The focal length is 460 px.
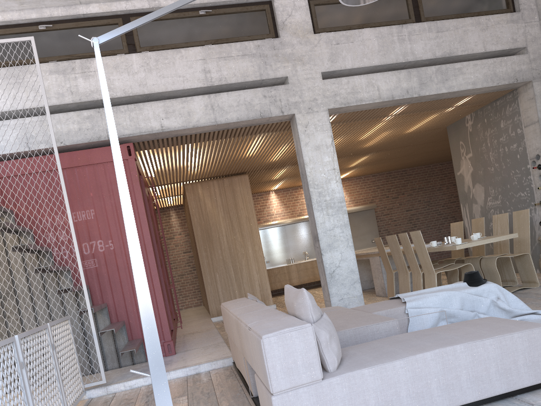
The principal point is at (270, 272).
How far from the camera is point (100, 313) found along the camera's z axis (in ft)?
21.1

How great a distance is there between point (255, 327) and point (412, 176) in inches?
555

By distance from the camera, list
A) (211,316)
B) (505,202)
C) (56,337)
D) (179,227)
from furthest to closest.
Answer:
(179,227) → (211,316) → (505,202) → (56,337)

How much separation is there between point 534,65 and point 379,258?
4118mm

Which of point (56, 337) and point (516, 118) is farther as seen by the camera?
point (516, 118)

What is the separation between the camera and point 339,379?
9.32 ft

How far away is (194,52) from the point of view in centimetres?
666

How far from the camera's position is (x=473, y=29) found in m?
7.48

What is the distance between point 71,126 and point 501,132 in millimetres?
7386

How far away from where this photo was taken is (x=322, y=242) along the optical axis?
701cm

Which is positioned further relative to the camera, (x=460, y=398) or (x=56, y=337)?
(x=56, y=337)

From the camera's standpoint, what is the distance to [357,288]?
7.12 metres

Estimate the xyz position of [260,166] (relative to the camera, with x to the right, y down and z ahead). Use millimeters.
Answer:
(-232, -2398, 10428)

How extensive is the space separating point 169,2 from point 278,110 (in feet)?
7.01

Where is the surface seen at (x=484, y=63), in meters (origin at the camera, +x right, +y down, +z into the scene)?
(3.46, -3.39, 7.51)

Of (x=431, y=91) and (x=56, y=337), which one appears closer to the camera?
(x=56, y=337)

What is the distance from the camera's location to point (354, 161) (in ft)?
40.5

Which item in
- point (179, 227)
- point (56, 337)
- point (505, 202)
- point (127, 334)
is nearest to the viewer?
point (56, 337)

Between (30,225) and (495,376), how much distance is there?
19.6ft

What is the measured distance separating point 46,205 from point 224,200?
4.75m

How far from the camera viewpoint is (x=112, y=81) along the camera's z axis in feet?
21.2

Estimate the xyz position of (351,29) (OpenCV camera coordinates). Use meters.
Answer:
(1.25, -3.77, 7.18)

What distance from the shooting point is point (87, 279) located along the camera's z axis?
650cm
